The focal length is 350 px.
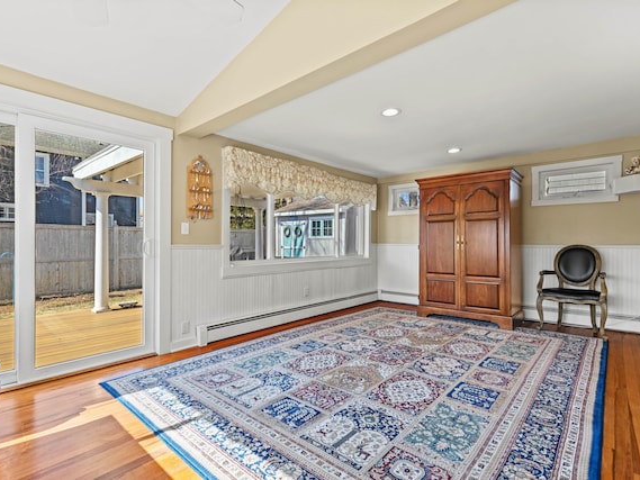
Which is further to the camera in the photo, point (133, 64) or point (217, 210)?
point (217, 210)

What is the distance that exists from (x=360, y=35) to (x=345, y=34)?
11 cm

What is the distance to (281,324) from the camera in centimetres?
431

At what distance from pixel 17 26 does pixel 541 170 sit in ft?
17.1

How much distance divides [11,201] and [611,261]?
574 cm

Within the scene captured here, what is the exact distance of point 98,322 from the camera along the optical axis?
2.98 metres

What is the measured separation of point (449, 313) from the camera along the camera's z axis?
4.46m

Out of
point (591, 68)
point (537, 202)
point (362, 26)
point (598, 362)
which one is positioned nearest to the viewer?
point (362, 26)

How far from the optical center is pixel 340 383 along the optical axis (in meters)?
2.46

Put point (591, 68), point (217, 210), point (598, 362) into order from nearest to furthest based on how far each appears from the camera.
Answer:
point (591, 68)
point (598, 362)
point (217, 210)

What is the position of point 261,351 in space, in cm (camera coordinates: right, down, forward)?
(-53, 101, 319)

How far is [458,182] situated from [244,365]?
131 inches

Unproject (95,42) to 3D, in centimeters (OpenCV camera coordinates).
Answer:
(-149, -131, 236)

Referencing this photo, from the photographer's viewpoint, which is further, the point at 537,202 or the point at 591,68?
the point at 537,202

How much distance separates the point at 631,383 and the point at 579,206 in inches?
96.2

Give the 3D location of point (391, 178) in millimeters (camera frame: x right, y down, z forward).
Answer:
(1216, -1041, 5878)

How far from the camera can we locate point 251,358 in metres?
3.01

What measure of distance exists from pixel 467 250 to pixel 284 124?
106 inches

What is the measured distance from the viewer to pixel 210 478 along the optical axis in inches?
59.5

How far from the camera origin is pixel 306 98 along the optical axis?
2.86 m

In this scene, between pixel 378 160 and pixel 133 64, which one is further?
pixel 378 160

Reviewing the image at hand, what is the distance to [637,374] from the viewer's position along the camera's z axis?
2584 mm

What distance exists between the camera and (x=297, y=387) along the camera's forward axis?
7.91 feet
